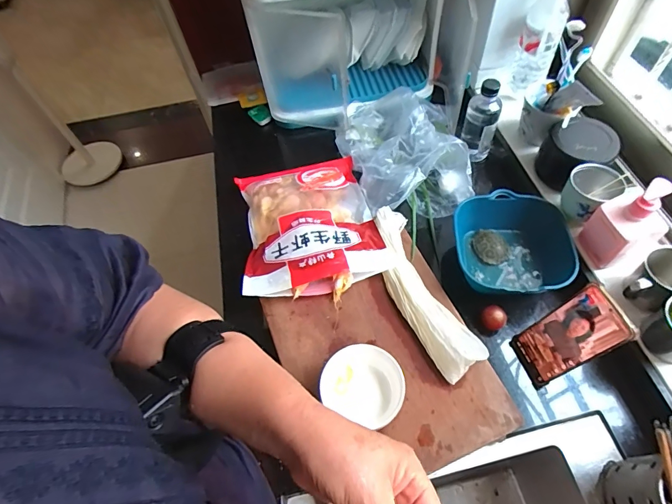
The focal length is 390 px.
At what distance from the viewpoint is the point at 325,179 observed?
0.746 metres

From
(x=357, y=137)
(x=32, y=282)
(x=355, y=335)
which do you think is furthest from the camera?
(x=357, y=137)

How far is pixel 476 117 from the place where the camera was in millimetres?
730

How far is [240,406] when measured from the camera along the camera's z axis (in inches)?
11.54

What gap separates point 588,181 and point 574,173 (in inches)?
1.32

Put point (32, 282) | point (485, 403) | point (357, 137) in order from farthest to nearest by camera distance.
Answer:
point (357, 137) → point (485, 403) → point (32, 282)

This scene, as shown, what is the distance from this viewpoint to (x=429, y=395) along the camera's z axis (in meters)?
0.545

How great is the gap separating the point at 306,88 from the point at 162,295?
0.648m

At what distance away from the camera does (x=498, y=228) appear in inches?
27.30

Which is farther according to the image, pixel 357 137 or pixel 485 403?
pixel 357 137

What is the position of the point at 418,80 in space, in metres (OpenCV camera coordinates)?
(0.194, -0.397, 0.907)

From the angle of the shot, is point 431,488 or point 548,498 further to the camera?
point 548,498

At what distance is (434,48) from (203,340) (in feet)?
2.602

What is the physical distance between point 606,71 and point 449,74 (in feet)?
1.208

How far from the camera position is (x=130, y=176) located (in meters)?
1.995

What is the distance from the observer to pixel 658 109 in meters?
0.781

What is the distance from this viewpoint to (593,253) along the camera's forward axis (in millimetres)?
594

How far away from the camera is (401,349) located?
585 millimetres

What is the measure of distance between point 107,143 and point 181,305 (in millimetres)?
1958

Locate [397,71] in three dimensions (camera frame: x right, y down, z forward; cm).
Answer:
(14.4, -42.0, 91.1)

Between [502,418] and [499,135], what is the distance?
1.715ft

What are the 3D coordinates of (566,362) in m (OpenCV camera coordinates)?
(0.311, 0.149, 0.519)

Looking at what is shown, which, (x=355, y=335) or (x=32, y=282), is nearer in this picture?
(x=32, y=282)
